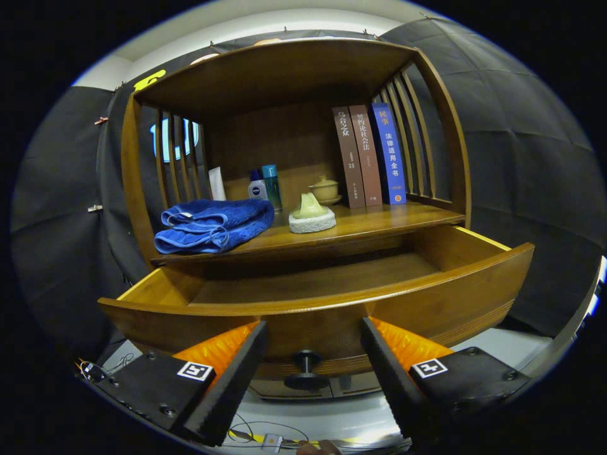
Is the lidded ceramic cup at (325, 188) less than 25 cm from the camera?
no
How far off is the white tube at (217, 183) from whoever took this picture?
about 50.7 cm
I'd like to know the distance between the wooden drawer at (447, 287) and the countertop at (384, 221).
about 18.4 cm
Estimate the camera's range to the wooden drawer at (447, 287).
about 12.1 cm
